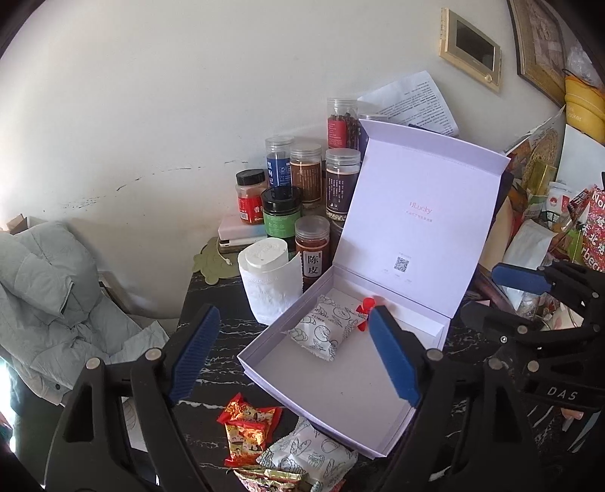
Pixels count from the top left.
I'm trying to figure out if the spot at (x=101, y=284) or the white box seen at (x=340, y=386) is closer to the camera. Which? Between the spot at (x=101, y=284) and the white box seen at (x=340, y=386), the one that comes first in depth is the white box seen at (x=340, y=386).
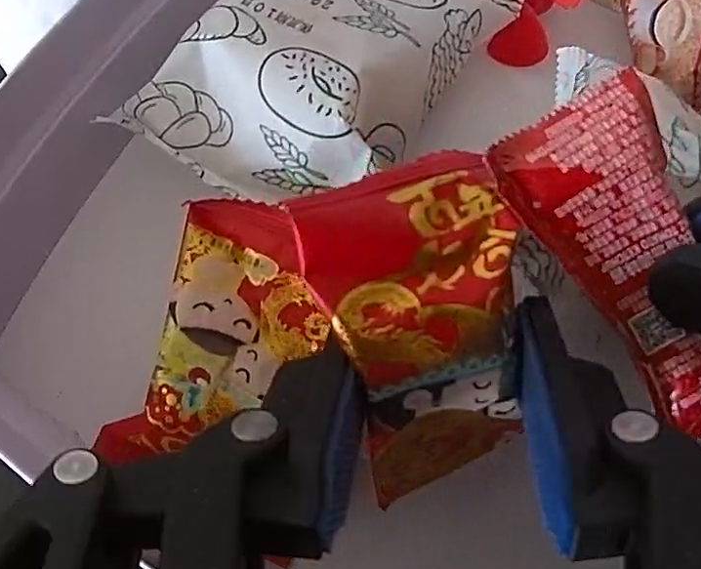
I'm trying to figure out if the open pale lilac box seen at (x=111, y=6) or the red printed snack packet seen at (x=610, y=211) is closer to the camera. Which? Between the open pale lilac box seen at (x=111, y=6) and the red printed snack packet seen at (x=610, y=211), the one that comes first in depth is the red printed snack packet.
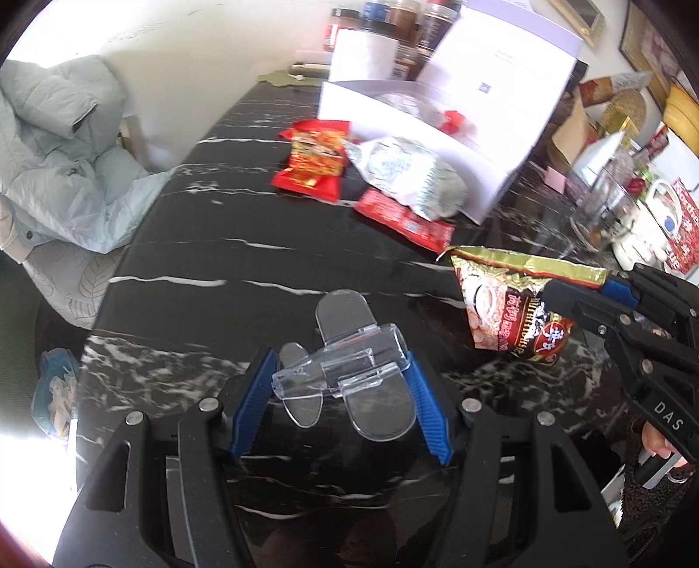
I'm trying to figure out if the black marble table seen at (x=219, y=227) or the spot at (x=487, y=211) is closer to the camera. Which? Between the black marble table seen at (x=219, y=227) and the spot at (x=487, y=211), the one that comes first in depth is the black marble table seen at (x=219, y=227).
